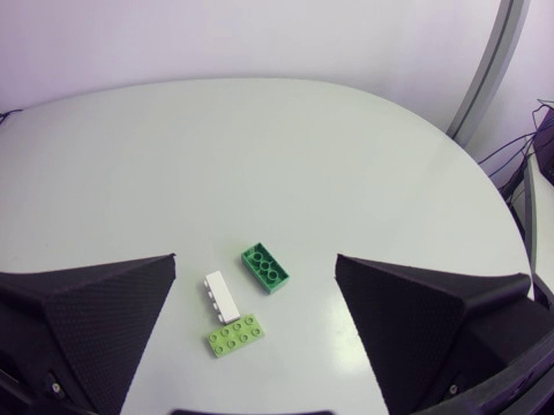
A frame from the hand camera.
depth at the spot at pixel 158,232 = 36.6 centimetres
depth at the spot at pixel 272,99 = 58.7 centimetres
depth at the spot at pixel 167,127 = 50.7 centimetres
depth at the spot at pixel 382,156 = 50.2 centimetres
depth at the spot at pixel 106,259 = 32.9 centimetres
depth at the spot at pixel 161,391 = 23.9 centimetres
